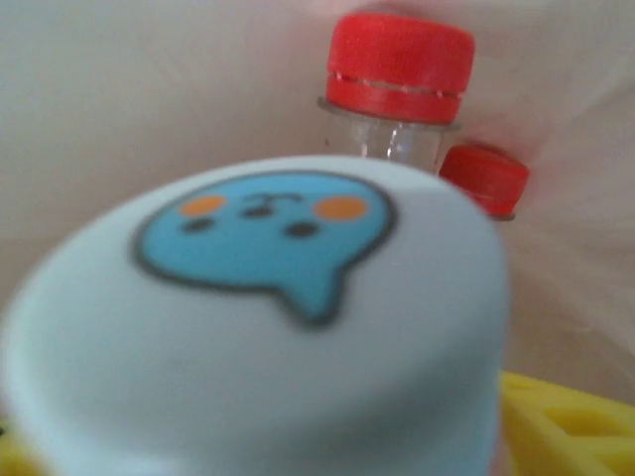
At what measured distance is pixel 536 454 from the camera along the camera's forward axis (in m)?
0.059

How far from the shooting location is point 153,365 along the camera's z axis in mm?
54

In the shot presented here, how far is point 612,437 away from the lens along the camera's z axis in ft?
0.195

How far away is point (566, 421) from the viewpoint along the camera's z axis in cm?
7.1

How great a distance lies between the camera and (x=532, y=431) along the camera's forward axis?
6.1 centimetres

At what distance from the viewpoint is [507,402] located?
7.1 cm

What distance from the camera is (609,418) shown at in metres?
0.065

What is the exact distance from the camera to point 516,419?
6.5 cm

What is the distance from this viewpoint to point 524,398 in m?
0.071
